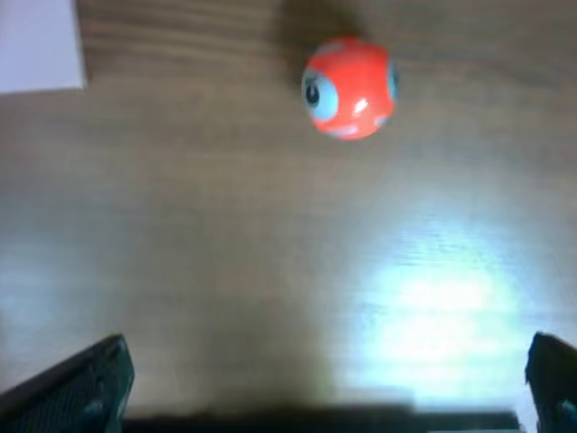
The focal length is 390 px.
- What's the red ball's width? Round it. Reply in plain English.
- The true width of the red ball is 6 centimetres.
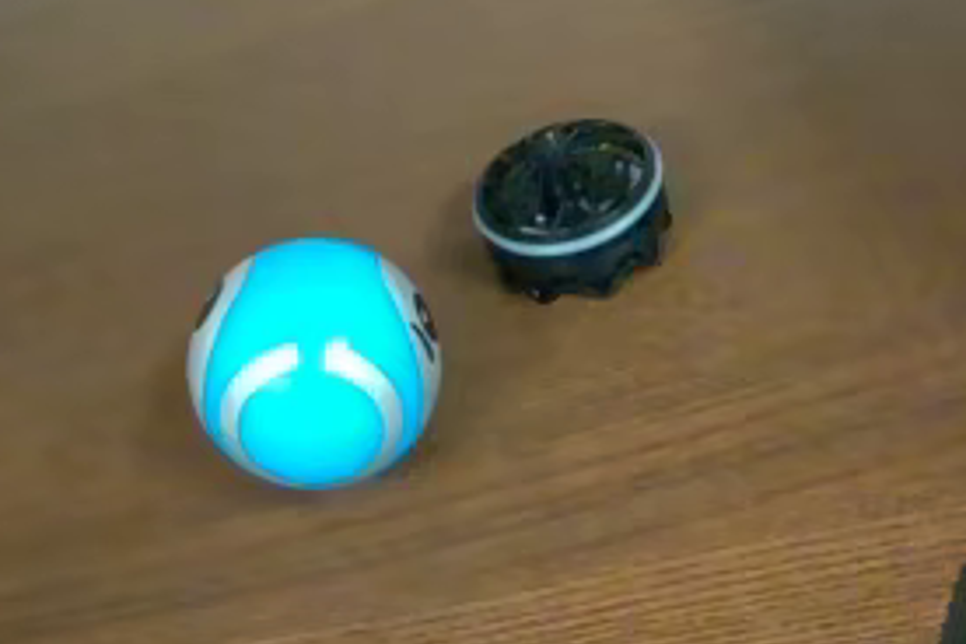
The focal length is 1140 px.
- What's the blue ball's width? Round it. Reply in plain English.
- The true width of the blue ball is 6 centimetres.
